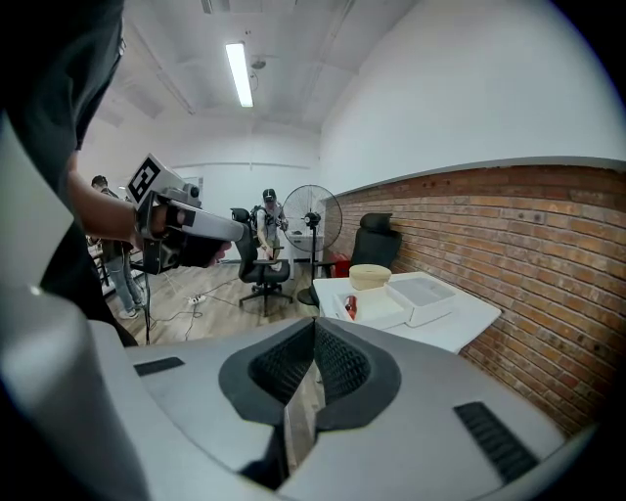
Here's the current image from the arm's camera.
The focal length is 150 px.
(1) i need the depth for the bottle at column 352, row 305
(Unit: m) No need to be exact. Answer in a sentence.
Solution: The z-distance from the camera to the bottle at column 352, row 305 is 0.5 meters.
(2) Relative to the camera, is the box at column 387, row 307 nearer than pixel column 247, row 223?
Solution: Yes.
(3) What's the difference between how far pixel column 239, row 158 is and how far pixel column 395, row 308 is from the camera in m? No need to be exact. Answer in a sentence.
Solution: Behind pixel column 395, row 308, at a greater camera distance, sits pixel column 239, row 158, by 2.2 meters.
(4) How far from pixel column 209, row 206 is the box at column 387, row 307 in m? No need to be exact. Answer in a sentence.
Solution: The segment joining the box at column 387, row 307 and pixel column 209, row 206 has a length of 3.6 meters.
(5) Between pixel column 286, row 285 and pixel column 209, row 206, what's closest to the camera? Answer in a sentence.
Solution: Depth-wise, of pixel column 286, row 285 and pixel column 209, row 206, the nearer is pixel column 286, row 285.
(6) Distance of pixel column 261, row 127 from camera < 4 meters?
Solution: Yes.
